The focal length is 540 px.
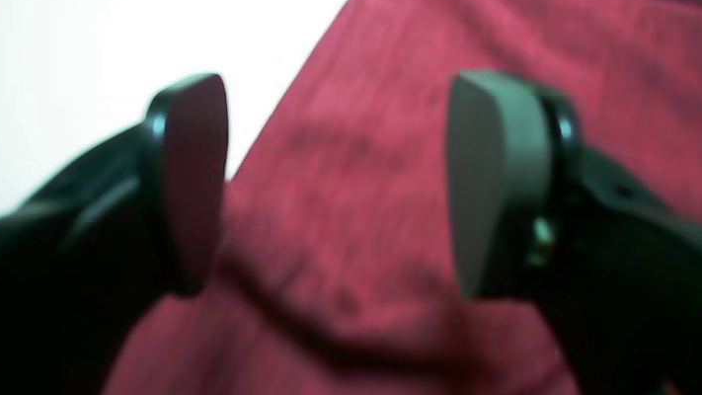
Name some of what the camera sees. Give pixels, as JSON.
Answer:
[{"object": "t-shirt", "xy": [590, 125]}]

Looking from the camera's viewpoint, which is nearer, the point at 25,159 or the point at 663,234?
the point at 663,234

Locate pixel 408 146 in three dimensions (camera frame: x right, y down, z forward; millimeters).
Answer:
(19, -18, 182)

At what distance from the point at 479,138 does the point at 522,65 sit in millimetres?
115

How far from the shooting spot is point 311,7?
0.216 m

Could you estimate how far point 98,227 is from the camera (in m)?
0.076

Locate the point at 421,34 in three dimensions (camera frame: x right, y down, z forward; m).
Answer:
(0.027, -0.063, 0.202)

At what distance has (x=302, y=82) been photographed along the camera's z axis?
0.647 feet

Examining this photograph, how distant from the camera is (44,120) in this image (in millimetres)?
201

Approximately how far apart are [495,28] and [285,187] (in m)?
0.103

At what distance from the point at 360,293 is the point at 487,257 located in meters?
0.077

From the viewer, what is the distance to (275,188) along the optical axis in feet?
0.589

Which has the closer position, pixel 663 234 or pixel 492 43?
pixel 663 234

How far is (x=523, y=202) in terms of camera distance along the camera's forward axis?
8.3cm

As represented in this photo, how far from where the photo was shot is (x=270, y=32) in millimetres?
212

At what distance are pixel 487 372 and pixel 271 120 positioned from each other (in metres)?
0.107

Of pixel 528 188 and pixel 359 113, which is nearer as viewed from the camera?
pixel 528 188

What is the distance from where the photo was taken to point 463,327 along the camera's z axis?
0.158 m
